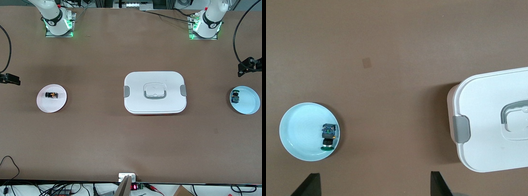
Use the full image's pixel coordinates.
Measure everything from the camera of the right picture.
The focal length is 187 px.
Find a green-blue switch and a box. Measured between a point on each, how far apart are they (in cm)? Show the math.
Green-blue switch: at (328, 137), depth ~ 55.3 cm
Box: at (492, 150), depth ~ 43.7 cm
Difference in the image plane ~ 42.4 cm
Depth difference = 55.3 - 43.7 = 11.6 cm
Straight-line distance = sqrt(difference in the image plane**2 + depth difference**2) = sqrt(42.4**2 + 11.6**2) = 44.0 cm
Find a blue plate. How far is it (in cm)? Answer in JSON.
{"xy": [296, 137], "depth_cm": 58.0}
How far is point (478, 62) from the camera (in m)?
0.563
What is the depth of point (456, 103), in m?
0.428
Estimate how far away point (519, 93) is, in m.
0.424
